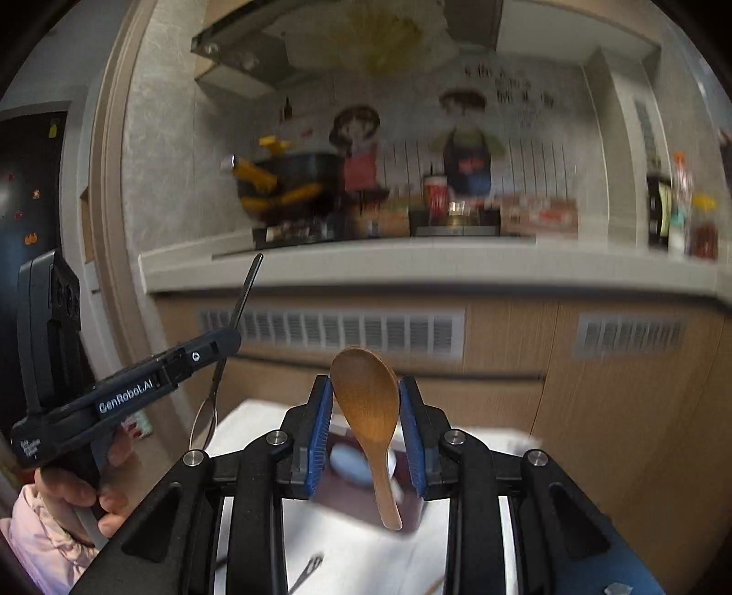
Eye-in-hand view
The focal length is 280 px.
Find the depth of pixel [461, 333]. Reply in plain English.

Pixel [461, 333] sits 41.4 centimetres from the camera.

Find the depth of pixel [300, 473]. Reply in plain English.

Pixel [300, 473] sits 6.8 centimetres from the camera.

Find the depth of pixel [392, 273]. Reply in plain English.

Pixel [392, 273] sits 39.4 centimetres from the camera.

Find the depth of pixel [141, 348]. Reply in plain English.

Pixel [141, 348] sits 59.3 centimetres from the camera.

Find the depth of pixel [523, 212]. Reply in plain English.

Pixel [523, 212] sits 78.6 centimetres from the camera.

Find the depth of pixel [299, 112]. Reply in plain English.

Pixel [299, 112] sits 89.0 centimetres from the camera.

